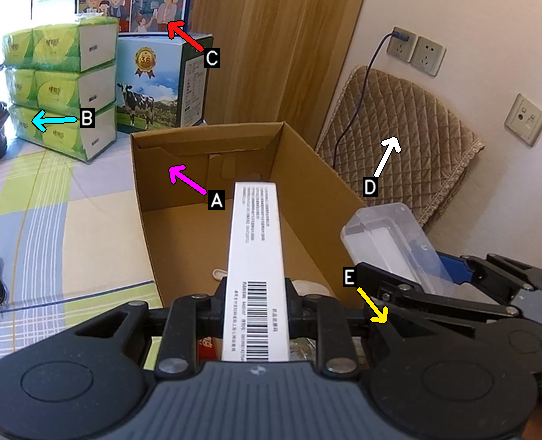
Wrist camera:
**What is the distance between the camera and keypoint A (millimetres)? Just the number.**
356

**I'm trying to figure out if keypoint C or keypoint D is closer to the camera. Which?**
keypoint C

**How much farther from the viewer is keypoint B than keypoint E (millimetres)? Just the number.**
307

